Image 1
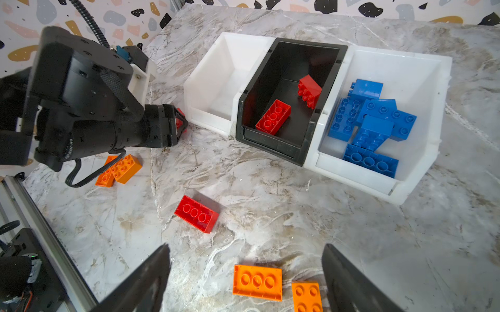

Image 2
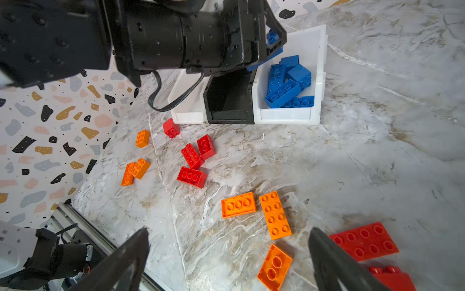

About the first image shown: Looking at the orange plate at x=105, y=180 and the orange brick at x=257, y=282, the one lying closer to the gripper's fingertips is the orange brick.
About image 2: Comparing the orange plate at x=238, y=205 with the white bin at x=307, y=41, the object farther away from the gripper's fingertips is the white bin.
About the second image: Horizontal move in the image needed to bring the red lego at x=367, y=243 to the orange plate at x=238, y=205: left.
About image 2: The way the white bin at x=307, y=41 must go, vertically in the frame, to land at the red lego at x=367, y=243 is down.
